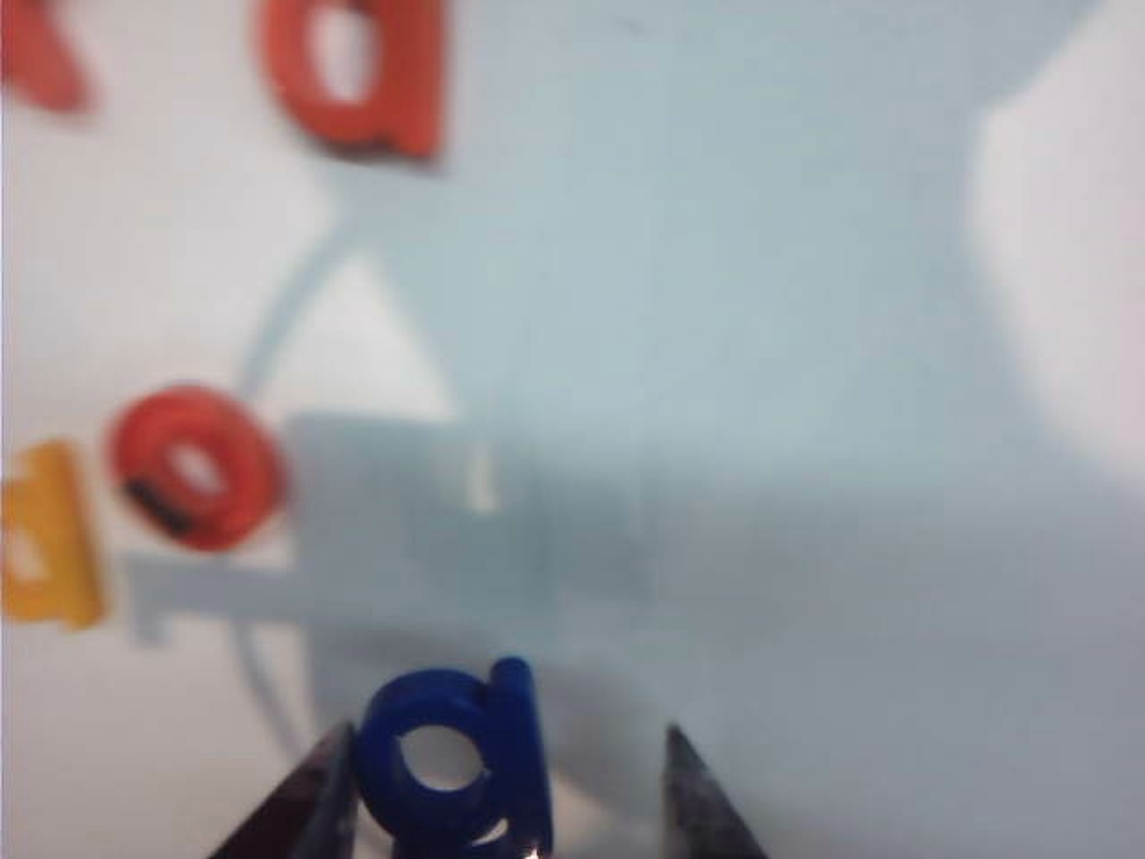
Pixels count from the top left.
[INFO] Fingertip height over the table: 2.8 centimeters.
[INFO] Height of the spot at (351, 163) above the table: 0.0 centimeters.
